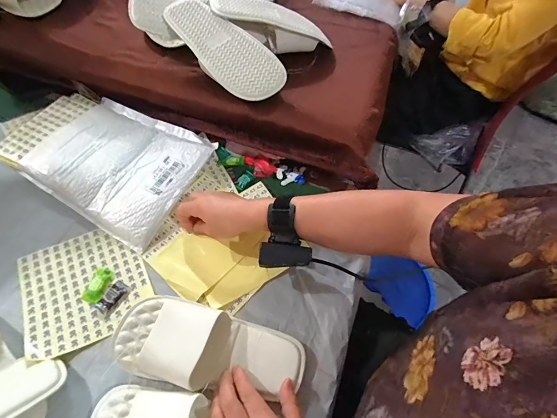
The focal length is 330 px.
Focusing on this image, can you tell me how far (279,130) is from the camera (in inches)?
21.42

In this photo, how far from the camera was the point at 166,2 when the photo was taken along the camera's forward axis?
1.836ft

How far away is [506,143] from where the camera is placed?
1.698m

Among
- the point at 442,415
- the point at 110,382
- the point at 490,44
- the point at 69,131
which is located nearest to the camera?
the point at 442,415

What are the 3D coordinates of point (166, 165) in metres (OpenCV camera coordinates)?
(-0.186, -0.072, 0.543)

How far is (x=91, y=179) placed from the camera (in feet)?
1.749

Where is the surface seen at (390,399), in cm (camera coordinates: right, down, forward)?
(11.4, 19.5, 33.5)

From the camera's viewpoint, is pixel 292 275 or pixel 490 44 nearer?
pixel 292 275

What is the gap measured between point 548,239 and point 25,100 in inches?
34.33

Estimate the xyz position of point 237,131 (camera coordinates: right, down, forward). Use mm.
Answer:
(-72, -135, 572)

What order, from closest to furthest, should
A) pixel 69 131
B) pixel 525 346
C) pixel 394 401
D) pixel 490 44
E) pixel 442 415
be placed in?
pixel 525 346, pixel 442 415, pixel 394 401, pixel 69 131, pixel 490 44

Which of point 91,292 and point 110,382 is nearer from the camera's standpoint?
point 110,382

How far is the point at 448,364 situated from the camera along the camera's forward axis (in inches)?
11.22

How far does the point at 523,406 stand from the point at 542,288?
0.086 metres

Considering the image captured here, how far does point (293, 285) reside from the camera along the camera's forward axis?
477mm

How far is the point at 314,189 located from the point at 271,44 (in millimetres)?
289

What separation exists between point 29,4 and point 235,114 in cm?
49.0

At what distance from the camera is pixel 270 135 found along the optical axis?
55.4 cm

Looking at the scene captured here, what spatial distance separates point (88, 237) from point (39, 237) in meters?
0.071

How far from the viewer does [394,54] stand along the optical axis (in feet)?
2.221

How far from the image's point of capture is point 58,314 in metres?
0.437

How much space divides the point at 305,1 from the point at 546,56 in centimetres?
57.3

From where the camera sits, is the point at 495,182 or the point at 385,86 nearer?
the point at 385,86
